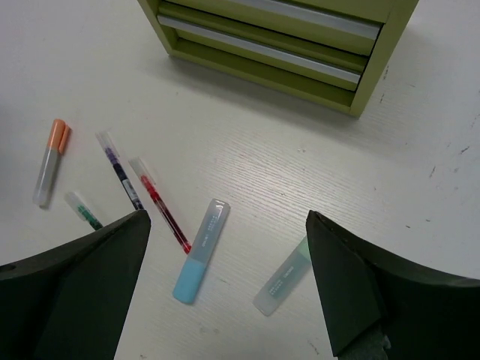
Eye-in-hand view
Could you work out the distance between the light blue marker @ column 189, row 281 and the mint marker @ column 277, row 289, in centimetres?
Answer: 10
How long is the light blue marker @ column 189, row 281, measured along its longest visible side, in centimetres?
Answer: 12
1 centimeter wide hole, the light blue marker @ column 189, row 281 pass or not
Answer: No.
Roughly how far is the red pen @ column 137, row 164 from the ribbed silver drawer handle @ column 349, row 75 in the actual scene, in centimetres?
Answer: 27
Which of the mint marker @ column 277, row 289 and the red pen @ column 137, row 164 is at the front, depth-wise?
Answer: mint marker
